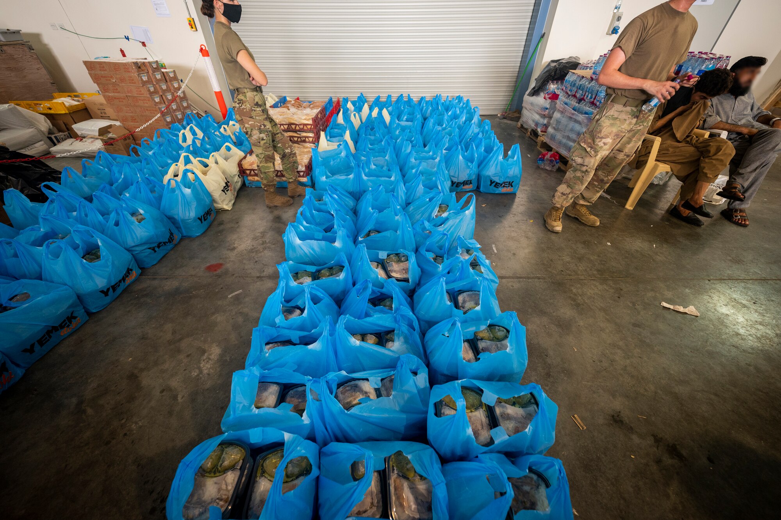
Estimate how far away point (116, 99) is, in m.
4.688
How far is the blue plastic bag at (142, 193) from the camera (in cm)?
254.1
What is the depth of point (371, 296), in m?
1.492
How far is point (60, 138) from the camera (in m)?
4.695
